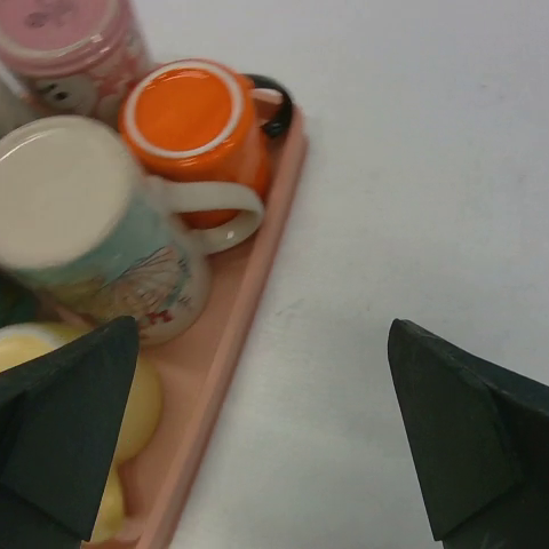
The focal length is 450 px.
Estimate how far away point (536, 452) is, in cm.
6.8
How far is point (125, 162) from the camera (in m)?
0.194
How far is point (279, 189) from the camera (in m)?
0.321
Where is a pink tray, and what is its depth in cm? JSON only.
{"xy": [196, 365], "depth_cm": 30.5}
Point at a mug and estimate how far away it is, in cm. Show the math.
Pixel: (188, 122)
Edge pixels: (126, 101), (265, 141)
Size in the image = √((265 − 126)² + (141 − 101)²) = 145 px
Actual size ≈ 8.8 cm
Distance from the camera = focal length × actual size ÷ size in the image = 450 × 8.8 ÷ 145 = 27.3 cm
